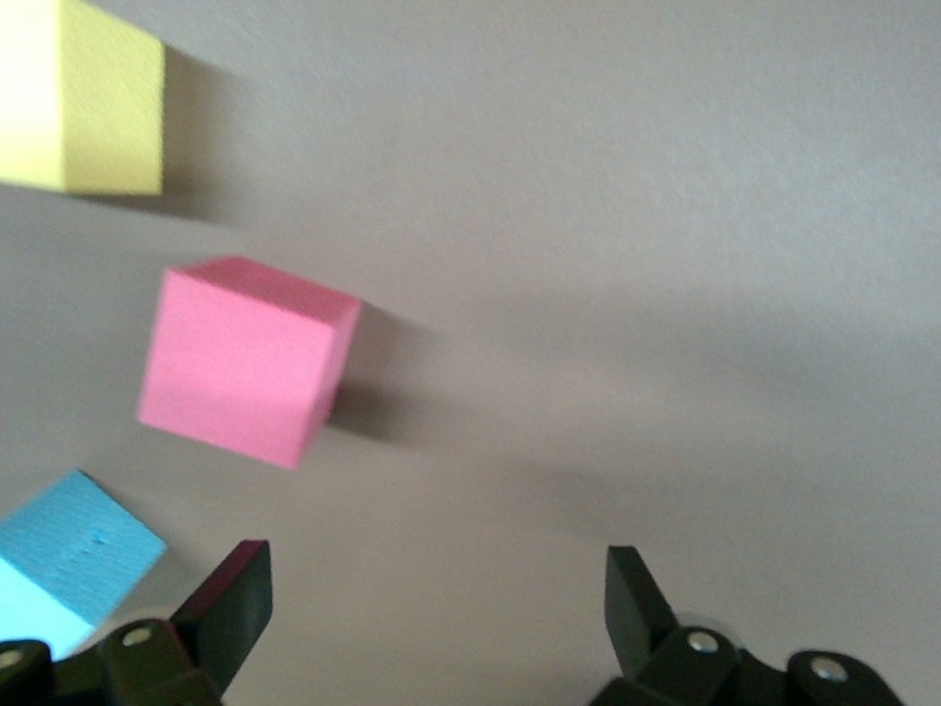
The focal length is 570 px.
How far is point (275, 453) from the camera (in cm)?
21.3
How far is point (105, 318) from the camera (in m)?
0.26
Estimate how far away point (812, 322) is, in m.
0.26
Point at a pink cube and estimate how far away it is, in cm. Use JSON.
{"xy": [250, 344], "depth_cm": 20.1}
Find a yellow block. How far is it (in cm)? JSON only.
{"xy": [80, 72], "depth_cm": 18.8}
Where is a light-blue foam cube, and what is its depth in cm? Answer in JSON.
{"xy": [77, 552], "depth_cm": 24.9}
